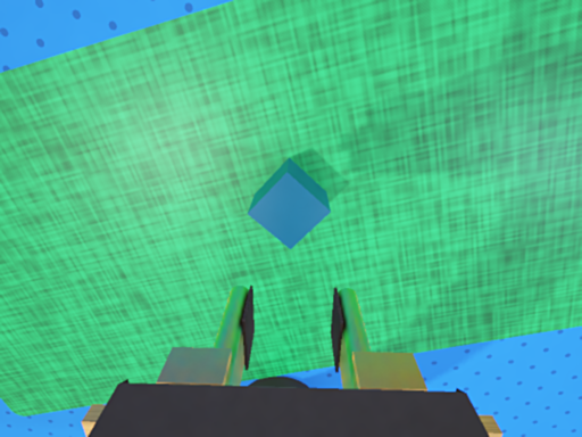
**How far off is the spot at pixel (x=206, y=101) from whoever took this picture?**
I'd estimate 25 centimetres.

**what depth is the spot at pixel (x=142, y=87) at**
The spot at pixel (x=142, y=87) sits about 25 centimetres away.

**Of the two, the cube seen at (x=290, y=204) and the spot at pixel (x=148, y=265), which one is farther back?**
The spot at pixel (x=148, y=265) is the farther one.

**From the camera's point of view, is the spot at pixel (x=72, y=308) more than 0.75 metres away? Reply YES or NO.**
NO.

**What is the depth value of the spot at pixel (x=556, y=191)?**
27 centimetres, roughly.

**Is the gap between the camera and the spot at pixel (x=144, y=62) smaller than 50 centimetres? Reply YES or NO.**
YES.

